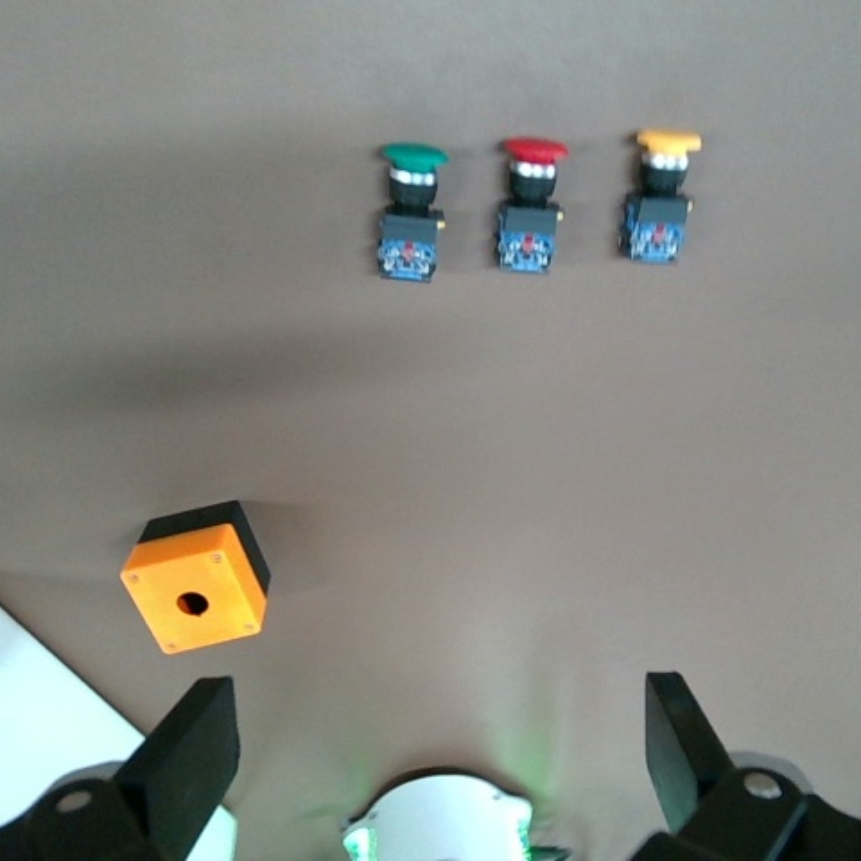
distance from fingertips to the red-capped button near column 537, row 151?
Answer:
0.333 m
distance from fingertips to the green-capped button near column 408, row 156?
Answer:
0.324 m
